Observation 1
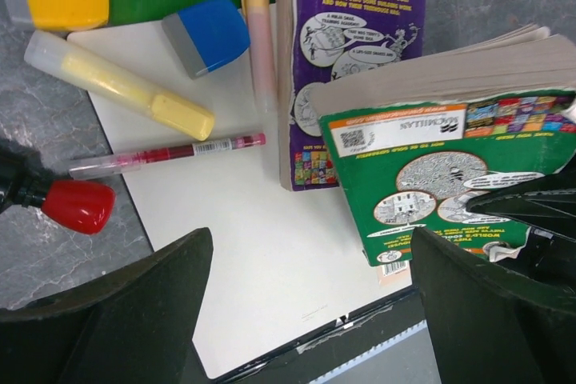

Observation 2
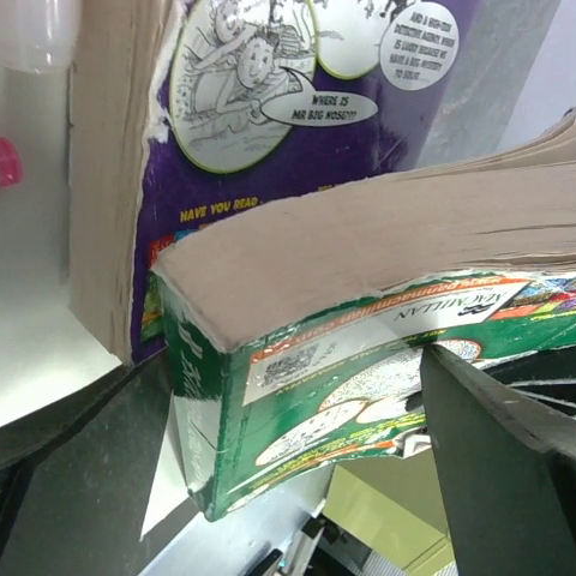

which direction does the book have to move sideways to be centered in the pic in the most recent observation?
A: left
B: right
A
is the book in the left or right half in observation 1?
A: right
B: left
A
